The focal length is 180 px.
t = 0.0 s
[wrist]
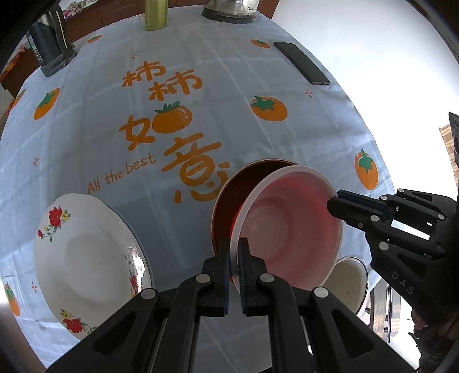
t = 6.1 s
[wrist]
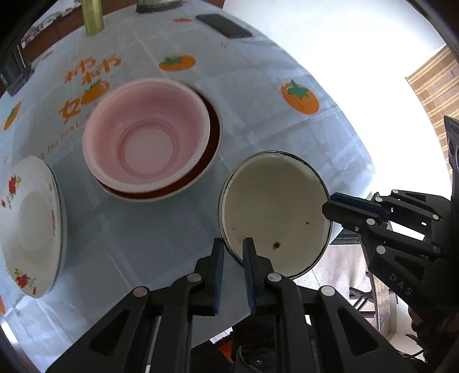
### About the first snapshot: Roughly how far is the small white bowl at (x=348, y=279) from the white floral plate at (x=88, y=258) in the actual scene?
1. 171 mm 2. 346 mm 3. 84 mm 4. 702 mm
2

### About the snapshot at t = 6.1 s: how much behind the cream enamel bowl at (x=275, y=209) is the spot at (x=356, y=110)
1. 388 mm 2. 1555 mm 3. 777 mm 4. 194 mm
1

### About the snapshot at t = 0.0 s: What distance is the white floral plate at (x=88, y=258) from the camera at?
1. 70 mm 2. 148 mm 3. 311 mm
2

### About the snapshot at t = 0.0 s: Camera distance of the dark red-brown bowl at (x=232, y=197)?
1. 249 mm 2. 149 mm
2

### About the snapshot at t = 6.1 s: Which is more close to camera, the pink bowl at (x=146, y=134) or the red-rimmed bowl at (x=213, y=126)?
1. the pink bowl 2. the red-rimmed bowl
2

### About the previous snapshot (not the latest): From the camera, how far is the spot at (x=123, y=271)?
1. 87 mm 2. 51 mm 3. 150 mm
3

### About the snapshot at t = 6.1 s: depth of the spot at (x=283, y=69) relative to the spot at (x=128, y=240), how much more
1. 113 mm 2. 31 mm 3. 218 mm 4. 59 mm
1

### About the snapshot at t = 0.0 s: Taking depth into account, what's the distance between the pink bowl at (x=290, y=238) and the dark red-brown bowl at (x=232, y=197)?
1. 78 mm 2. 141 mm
1

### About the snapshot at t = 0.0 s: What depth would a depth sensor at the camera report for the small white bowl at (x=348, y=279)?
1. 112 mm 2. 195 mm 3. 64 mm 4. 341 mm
2

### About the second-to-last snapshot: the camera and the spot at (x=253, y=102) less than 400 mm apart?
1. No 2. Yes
2

